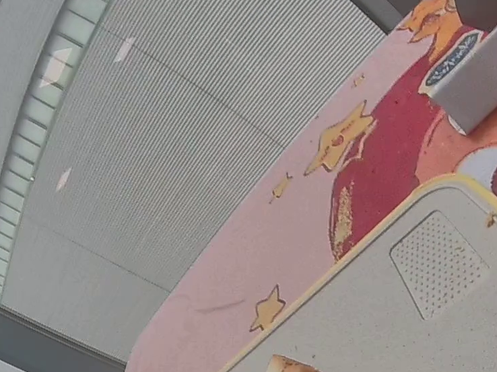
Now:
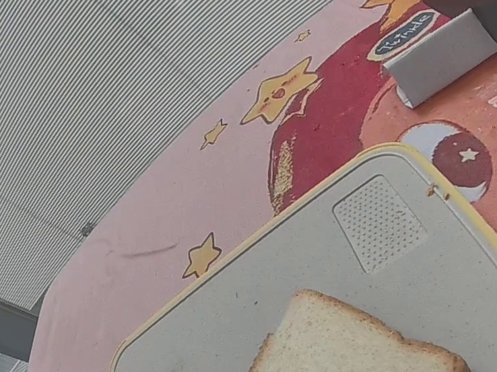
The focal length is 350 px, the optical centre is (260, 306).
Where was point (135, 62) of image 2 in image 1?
[213, 127]
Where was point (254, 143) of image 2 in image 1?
[316, 193]
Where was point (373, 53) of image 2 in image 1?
[423, 85]
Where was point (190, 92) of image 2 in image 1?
[267, 150]
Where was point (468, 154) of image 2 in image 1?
out of view
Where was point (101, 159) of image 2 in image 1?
[189, 220]
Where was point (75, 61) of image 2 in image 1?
[157, 130]
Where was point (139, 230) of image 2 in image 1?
[214, 286]
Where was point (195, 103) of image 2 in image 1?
[273, 161]
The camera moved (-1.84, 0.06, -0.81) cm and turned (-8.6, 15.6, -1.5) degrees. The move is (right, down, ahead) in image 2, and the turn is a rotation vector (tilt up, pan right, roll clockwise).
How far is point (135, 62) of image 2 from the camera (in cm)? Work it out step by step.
In image 1: (213, 127)
Lens distortion: too large to triangulate
Depth ≈ 62.8 cm
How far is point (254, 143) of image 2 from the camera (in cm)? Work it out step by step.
In image 1: (316, 193)
Lens distortion: too large to triangulate
Depth ≈ 25.0 cm
